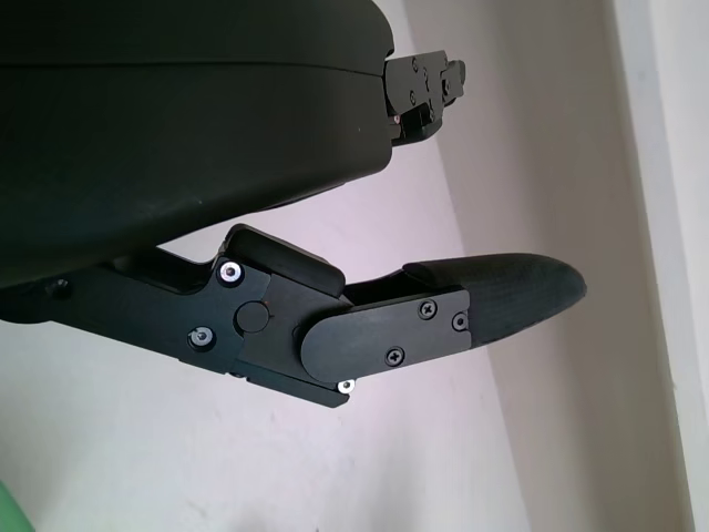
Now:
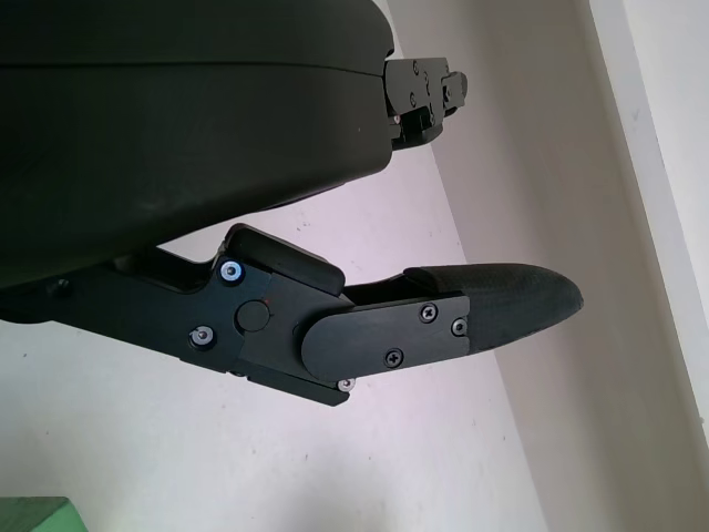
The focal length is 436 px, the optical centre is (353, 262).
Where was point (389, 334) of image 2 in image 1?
moved
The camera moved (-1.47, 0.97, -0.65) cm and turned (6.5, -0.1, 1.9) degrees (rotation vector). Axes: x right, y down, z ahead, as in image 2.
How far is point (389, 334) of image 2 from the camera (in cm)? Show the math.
Match in image 1: it moved, so can't triangulate
Depth ≈ 8.6 cm
